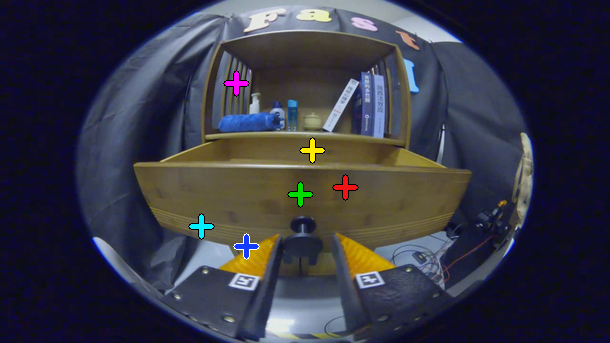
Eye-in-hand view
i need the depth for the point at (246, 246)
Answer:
Approximately 16.5cm
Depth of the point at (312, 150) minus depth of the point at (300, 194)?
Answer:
Approximately 28.5cm
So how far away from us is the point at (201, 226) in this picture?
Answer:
Approximately 15.6cm
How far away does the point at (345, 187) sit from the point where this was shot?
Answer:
Approximately 13.9cm
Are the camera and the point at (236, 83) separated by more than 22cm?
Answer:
Yes
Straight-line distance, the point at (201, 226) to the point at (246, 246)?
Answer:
Approximately 6.6cm
